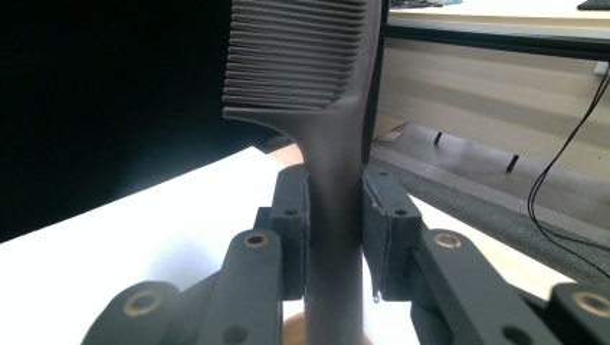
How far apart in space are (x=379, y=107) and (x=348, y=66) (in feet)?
5.571

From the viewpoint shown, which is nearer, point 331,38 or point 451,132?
point 331,38

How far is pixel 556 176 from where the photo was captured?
1.487 m

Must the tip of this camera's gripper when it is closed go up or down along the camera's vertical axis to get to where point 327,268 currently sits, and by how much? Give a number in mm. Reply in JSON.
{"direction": "down", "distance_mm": 23}

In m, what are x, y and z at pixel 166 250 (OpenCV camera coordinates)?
(-0.146, 0.083, 0.328)

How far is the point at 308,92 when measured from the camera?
0.089 meters

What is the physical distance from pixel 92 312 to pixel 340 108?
30.2cm

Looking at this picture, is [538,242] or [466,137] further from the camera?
[466,137]

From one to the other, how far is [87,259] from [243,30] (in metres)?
0.343

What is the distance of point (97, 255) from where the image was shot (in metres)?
0.330

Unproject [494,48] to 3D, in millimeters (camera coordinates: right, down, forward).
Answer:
(494, -323, 809)

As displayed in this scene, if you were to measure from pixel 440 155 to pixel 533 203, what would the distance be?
1.771 ft

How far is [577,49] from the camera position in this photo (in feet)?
2.249

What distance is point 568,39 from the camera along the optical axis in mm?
692

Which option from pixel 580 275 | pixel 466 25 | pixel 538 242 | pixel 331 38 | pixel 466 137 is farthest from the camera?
pixel 466 137

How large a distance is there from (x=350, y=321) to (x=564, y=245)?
4.732 feet

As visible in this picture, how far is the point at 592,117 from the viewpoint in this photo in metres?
1.001

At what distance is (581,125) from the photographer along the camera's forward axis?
103.0 centimetres

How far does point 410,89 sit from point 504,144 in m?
0.480

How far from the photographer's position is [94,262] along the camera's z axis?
12.64 inches

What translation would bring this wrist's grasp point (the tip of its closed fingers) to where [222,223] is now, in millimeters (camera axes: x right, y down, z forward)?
(-103, 53, 245)

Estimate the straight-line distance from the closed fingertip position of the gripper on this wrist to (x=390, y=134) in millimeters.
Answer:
2051

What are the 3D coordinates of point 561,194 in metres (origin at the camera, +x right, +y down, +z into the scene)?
(1.137, 0.101, 1.370)

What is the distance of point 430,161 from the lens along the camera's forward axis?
1741 mm

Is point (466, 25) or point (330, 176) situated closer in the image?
point (330, 176)

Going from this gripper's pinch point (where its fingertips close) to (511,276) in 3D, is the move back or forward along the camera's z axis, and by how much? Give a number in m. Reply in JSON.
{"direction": "forward", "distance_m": 0.182}

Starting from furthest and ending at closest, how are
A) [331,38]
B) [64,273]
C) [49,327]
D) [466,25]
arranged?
[466,25] → [64,273] → [49,327] → [331,38]
